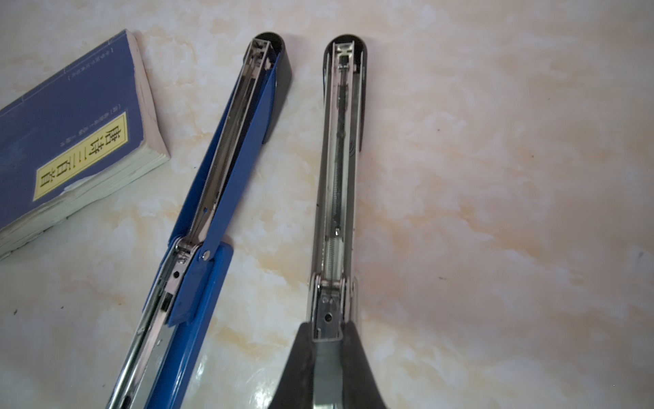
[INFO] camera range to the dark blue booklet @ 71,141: 18.7 centimeters
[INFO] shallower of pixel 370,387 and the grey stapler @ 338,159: pixel 370,387
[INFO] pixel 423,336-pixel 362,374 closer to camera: pixel 362,374
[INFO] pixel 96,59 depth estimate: 20.3 centimeters
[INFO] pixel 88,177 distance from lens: 16.7 centimeters
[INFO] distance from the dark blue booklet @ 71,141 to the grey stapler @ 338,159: 22.3 centimeters
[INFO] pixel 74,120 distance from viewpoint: 19.2 centimeters
